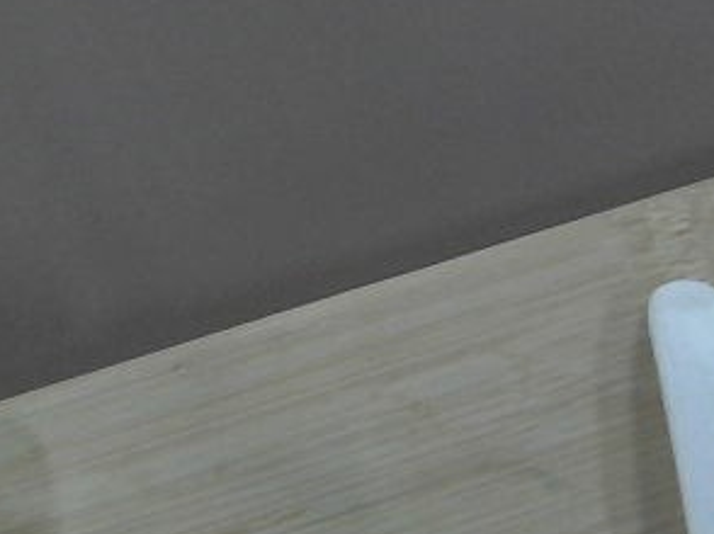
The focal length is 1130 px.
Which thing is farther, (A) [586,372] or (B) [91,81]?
(B) [91,81]

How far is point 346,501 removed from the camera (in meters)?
0.234

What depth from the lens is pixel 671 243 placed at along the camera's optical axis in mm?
233

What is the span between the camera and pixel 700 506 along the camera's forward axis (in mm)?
219

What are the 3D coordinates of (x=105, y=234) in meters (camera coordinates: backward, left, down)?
(-0.252, 0.054, -0.007)

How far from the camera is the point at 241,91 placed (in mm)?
252

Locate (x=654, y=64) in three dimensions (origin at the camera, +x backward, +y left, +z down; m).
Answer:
(-0.247, -0.067, -0.046)

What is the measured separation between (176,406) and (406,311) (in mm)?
50

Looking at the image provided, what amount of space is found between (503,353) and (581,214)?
0.123 ft

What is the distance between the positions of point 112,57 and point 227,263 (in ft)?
0.171

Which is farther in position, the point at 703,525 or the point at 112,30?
the point at 112,30

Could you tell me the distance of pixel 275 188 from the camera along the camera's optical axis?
25.1 cm

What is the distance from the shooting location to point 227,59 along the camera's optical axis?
0.826ft

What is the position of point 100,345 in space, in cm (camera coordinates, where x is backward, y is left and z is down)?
(-25.1, 5.4, 1.6)

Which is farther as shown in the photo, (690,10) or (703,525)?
(690,10)

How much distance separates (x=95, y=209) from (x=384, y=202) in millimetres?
62

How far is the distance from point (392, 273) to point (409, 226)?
0.011 meters

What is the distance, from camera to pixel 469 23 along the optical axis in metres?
0.249

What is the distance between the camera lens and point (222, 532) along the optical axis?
0.235m

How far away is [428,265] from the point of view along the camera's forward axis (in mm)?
248

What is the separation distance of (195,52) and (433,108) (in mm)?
54
